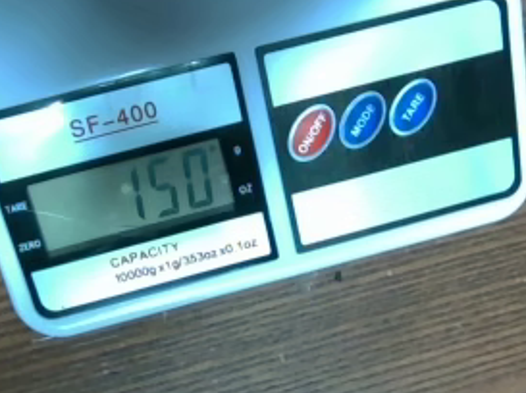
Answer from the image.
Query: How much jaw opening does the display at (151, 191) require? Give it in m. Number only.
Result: 0.019
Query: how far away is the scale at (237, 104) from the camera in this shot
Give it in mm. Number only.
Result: 162
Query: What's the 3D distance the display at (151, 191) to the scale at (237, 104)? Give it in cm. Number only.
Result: 3.2
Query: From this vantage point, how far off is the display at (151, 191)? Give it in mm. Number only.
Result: 166
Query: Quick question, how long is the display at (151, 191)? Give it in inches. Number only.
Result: 2.0
